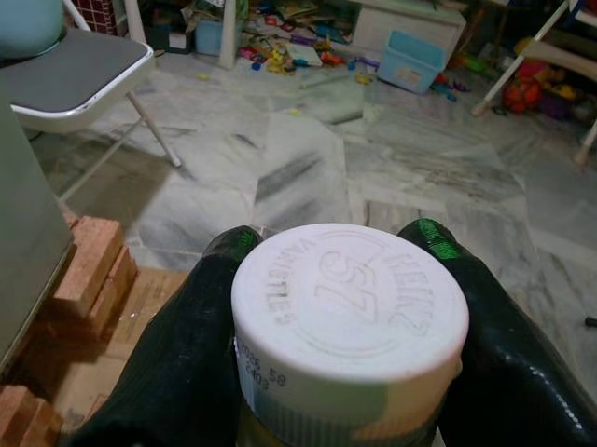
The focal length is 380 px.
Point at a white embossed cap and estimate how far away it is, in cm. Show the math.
Position in the image: (351, 320)
Edge pixels: (236, 343), (467, 323)
Apparent size = sqrt((467 - 236)**2 + (343 - 323)**2) = 232 px
Real size ~ 3.6 cm
Distance from the camera = focal length * real size / apparent size = 380 * 3.6 / 232 = 5.9 cm
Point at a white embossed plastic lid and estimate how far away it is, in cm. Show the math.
Position in the image: (342, 302)
Edge pixels: (235, 278), (467, 328)
Apparent size = sqrt((467 - 235)**2 + (328 - 278)**2) = 237 px
Real size ~ 3.8 cm
Distance from the camera = focal length * real size / apparent size = 380 * 3.8 / 237 = 6.1 cm
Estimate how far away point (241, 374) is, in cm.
6.1
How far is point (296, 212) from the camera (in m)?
1.185
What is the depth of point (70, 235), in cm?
73.8
